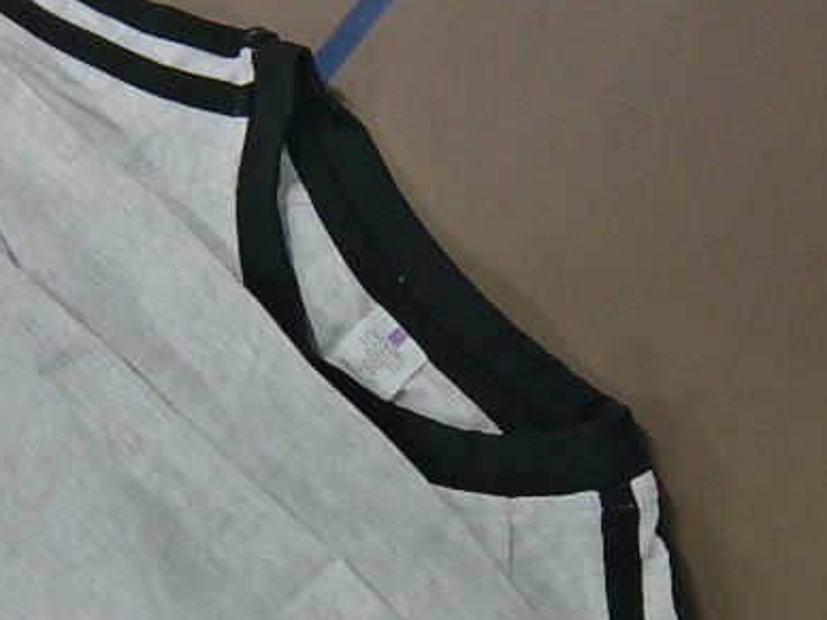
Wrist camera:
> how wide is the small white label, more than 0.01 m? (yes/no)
yes
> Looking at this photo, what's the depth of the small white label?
approx. 0.334 m
